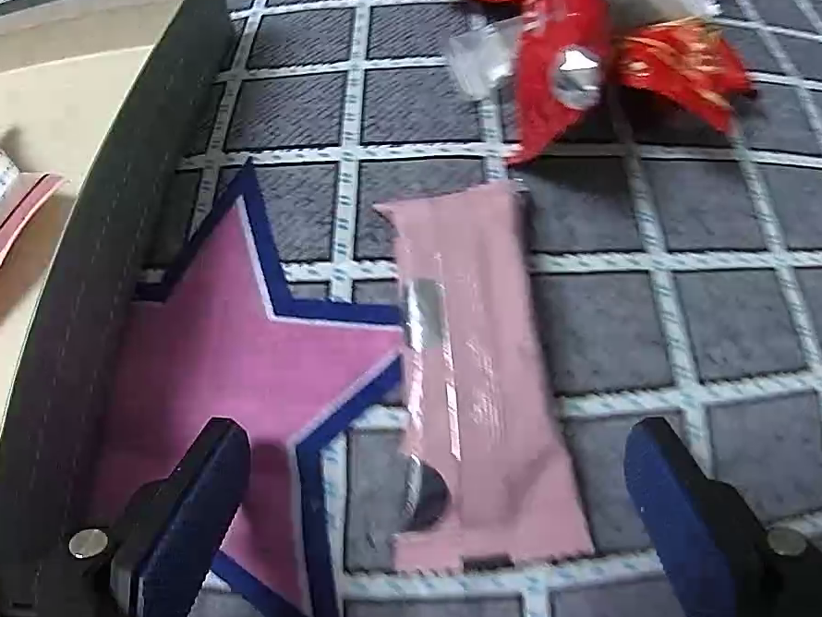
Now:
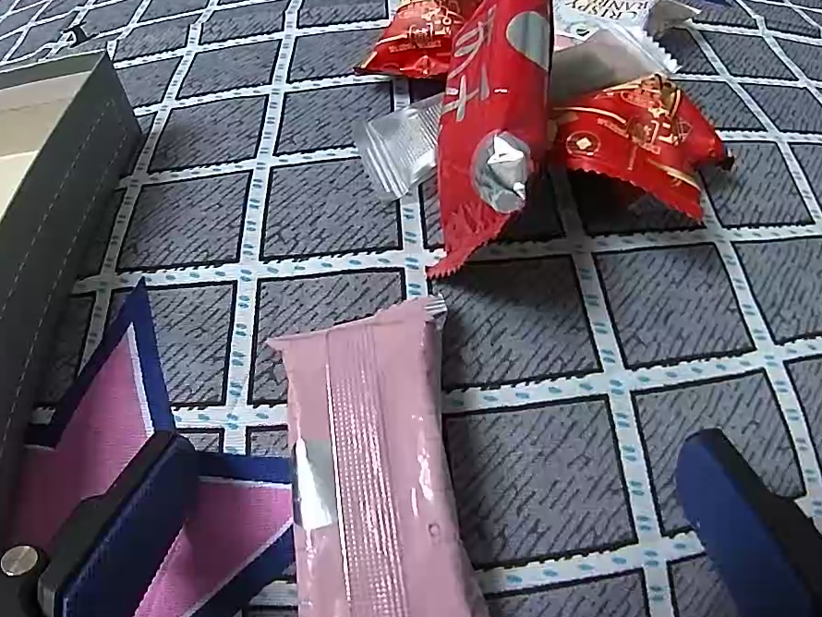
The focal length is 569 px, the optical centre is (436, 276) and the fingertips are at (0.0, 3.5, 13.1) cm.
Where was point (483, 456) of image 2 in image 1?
[552, 309]
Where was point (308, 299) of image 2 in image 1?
[403, 178]
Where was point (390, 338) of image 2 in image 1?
[486, 209]
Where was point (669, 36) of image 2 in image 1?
out of view
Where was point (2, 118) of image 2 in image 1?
[93, 19]
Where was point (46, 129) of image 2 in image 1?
[160, 25]
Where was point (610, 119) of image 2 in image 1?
[659, 49]
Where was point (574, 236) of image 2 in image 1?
[624, 143]
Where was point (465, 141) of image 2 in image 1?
[542, 56]
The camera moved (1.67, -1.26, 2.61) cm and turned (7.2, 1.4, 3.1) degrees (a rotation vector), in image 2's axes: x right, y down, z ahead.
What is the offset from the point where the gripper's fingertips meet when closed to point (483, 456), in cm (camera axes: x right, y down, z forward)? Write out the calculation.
In image 1: (552, 309)
Lens distortion: small
Without the rotation = (552, 309) rotated by (-7.2, -1.4, -3.1) degrees = (543, 375)
Parallax in y = 375 - 456 = -81 px
Pixels from centre = 375 - 276 = 99 px
Depth = (focal length × move down - pixels from centre × move ahead) / parallax = (569 × (-1.26) - 99 × 2.61) / (-81) = (-716.94 - 258.39) / (-81) = -975.33 / (-81) = 12.0 cm
Right of the camera = (x - centre x) × depth / focal length = (483 - 436) × 12.0 / 569 = 1.0 cm
Down from the camera = (y - centre y) × depth / focal length = (456 - 276) × 12.0 / 569 = 3.8 cm
Offset = (right, down, depth) - fingertips = (1.0, 3.8, 12.0) - (0.0, 3.5, 13.1) = (1.0, 0.3, -1.1) cm
If I closed now, would that point be between the fingertips? yes
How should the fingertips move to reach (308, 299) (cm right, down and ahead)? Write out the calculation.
In image 1: (403, 178)
Lens distortion: small
Without the rotation = (403, 178) rotated by (-7.2, -1.4, -3.1) degrees = (386, 253)
Parallax in x = 386 - 308 = 78 px
Pixels from centre = 386 - 436 = -50 px
Depth = (focal length × move right - pixels from centre × move ahead) / parallax = (569 × 1.67 - (-50) × 2.61) / 78 = (950.23 - (-130.5)) / 78 = 1080.73 / 78 = 13.9 cm
Right of the camera = (x - centre x) × depth / focal length = (308 - 436) × 13.9 / 569 = -3.1 cm
Down from the camera = (y - centre y) × depth / focal length = (299 - 276) × 13.9 / 569 = 0.6 cm
Offset = (right, down, depth) - fingertips = (-3.1, 0.6, 13.9) - (0.0, 3.5, 13.1) = (-3.1, -2.9, 0.8) cm
If I closed now, would that point be between the fingertips? no
